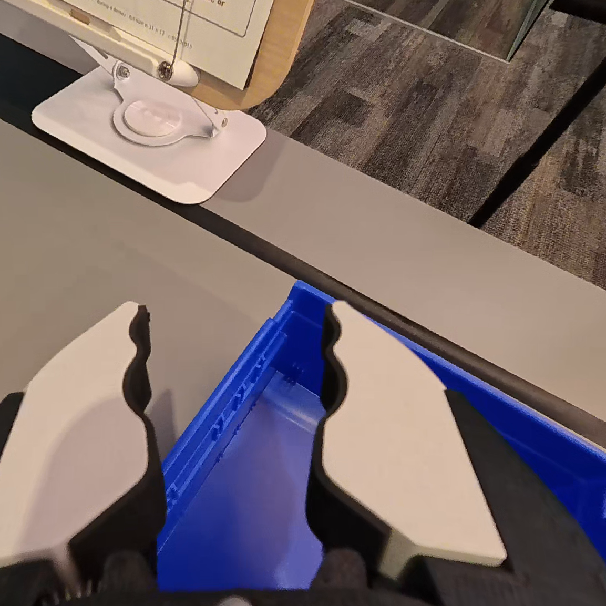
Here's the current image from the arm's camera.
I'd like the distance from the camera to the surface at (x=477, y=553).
Looks like 6.4 cm.

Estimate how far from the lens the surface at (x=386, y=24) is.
241.9 cm from the camera.

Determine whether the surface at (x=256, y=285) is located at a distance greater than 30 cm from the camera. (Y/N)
Y

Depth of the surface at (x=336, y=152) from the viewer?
Its depth is about 171.1 cm.

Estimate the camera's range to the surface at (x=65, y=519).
I'd say 5.9 cm.

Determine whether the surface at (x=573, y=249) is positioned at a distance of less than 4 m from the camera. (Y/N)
Y

